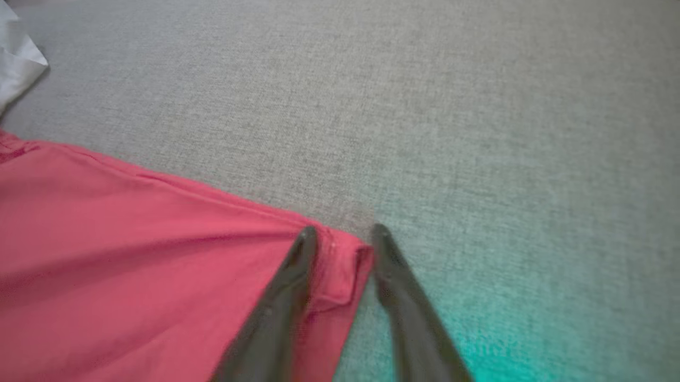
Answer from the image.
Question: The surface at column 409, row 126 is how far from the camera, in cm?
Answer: Depth: 11.2 cm.

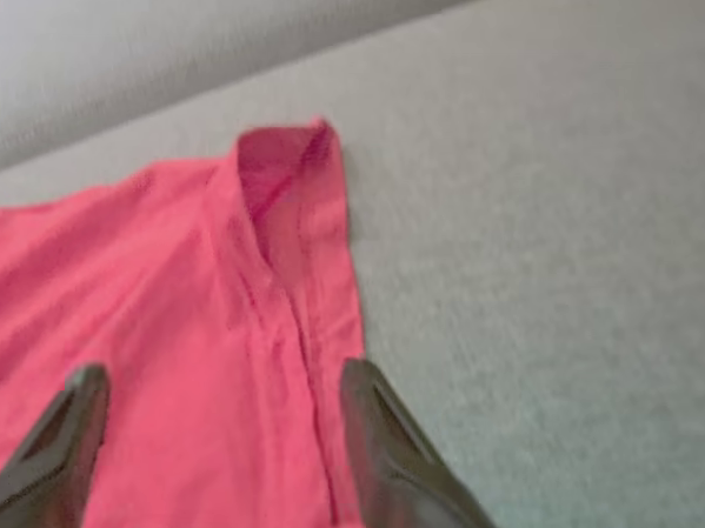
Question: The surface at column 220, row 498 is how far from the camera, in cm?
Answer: Depth: 14.4 cm.

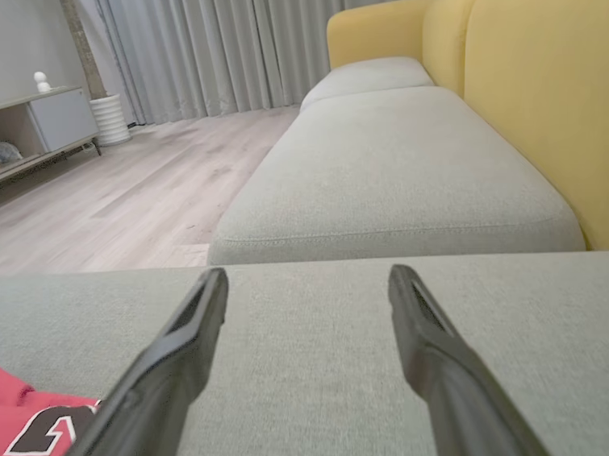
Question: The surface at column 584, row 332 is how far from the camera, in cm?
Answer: Depth: 27.8 cm.

